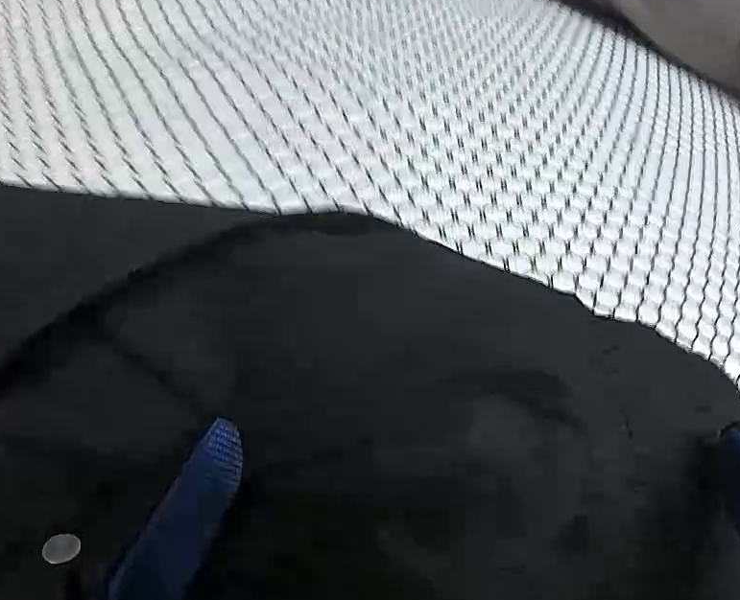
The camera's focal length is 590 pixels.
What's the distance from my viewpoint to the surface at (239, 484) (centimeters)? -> Approximately 11.6 cm.
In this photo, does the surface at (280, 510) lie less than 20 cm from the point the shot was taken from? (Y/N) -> Y.
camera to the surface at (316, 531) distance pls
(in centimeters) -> Approximately 11.2 cm.
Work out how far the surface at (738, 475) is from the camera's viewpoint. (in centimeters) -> Approximately 9.4 cm.
